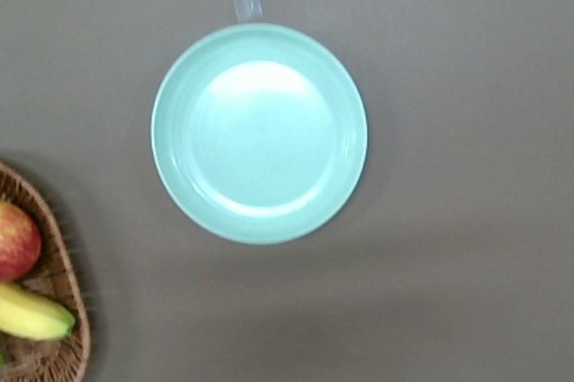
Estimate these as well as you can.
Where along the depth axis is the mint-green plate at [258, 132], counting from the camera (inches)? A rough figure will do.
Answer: 21
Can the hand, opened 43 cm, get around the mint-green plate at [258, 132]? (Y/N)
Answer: Y.
